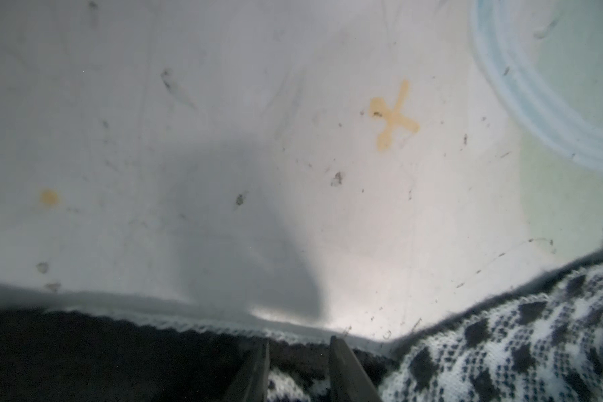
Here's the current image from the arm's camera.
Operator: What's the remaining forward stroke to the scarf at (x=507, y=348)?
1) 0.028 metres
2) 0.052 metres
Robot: 1)
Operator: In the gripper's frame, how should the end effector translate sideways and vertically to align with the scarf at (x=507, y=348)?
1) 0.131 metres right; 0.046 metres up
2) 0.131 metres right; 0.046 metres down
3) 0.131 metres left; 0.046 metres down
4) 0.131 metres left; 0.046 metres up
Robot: 2)
